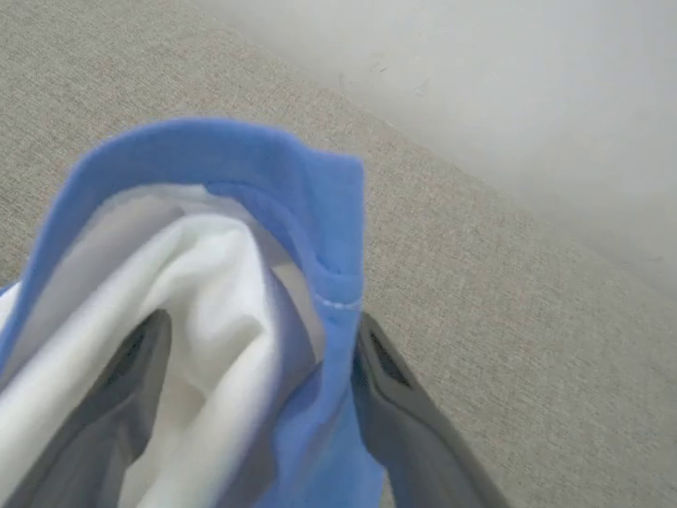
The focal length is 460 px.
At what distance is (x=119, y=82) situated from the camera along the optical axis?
0.214 metres

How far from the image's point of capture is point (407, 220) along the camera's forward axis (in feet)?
0.813

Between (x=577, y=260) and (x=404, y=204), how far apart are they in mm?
115

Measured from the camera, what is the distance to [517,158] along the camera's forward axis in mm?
383

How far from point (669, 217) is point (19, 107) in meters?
0.427

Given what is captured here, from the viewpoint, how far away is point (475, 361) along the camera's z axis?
0.221m

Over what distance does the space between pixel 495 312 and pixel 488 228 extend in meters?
0.053

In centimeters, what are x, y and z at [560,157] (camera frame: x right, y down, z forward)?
(16.1, -7.1, 36.8)

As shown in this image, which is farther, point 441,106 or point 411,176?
point 441,106

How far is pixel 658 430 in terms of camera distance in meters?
0.251

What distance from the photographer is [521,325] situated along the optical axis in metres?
0.244

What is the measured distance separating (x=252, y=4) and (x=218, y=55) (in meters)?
0.133

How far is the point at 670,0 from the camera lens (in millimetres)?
264

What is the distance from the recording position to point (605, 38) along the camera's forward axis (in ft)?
0.956

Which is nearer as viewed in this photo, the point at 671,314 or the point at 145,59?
the point at 145,59

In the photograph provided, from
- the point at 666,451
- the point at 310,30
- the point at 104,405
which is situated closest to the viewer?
the point at 104,405

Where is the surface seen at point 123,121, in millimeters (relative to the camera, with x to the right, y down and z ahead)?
(-99, -62, 201)

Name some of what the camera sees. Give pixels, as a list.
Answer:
- blue neckband (223, 143)
